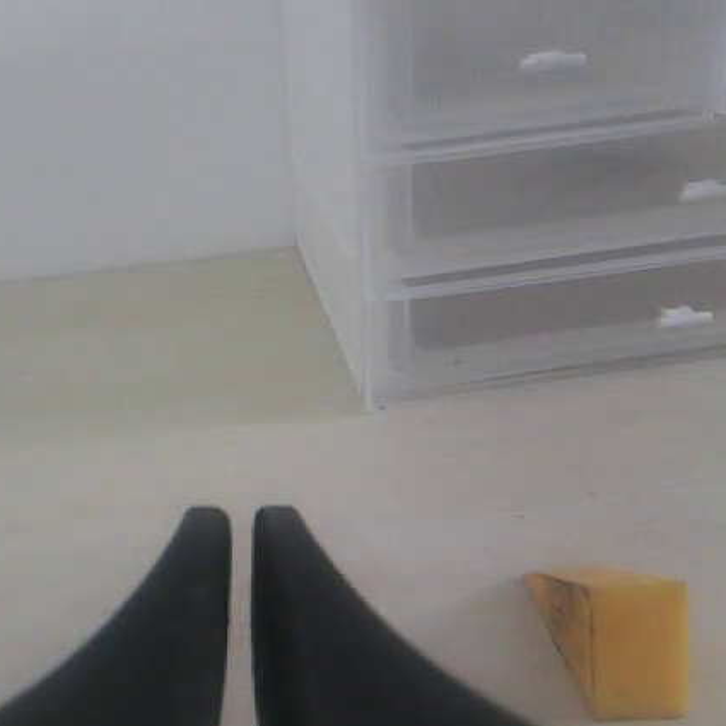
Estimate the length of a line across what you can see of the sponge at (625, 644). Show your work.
True span ≈ 4.9 cm
Edges: (554, 644), (689, 644)
Span in the image = 689 − 554 = 135 px
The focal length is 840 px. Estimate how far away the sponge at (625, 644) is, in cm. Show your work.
Distance = focal length × true span / span in the image = 840 × 4.9 / 135 = 30.5 cm
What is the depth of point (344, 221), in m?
0.472
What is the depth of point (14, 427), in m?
0.502
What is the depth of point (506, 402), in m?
0.478
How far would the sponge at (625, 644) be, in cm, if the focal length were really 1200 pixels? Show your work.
Distance = focal length × true span / span in the image = 1200 × 4.9 / 135 = 43.6 cm
